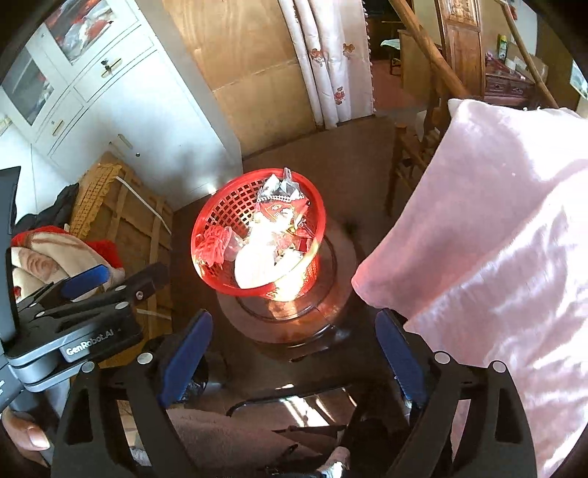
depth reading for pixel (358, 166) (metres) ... 1.082
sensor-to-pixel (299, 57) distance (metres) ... 0.917
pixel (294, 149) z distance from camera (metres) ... 1.242
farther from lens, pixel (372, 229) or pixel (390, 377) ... pixel (372, 229)
